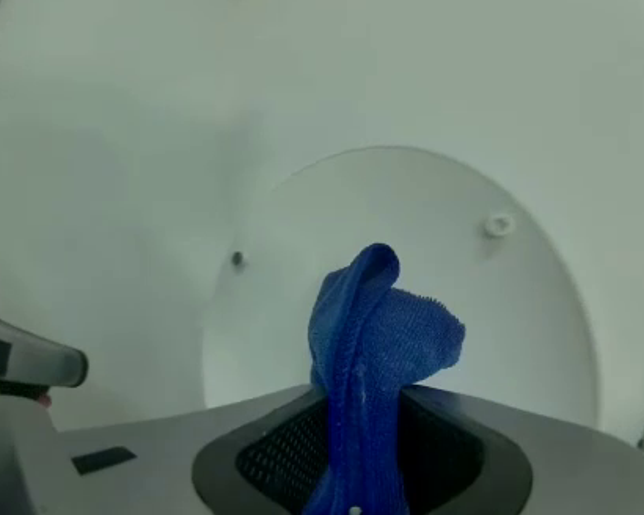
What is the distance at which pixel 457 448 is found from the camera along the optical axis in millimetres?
55

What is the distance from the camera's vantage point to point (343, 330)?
4.02 inches

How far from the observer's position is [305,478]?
76mm

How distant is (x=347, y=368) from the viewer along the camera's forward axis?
0.305ft

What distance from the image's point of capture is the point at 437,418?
0.066 metres

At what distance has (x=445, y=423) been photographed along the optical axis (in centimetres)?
6.2

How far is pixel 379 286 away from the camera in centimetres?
11.3

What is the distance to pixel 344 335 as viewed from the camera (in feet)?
0.331

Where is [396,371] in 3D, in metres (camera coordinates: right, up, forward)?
(0.031, -0.050, 0.093)

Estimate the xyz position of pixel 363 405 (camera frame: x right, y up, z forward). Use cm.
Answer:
(1.5, -6.2, 8.7)

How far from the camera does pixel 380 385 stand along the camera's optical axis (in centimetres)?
8.9
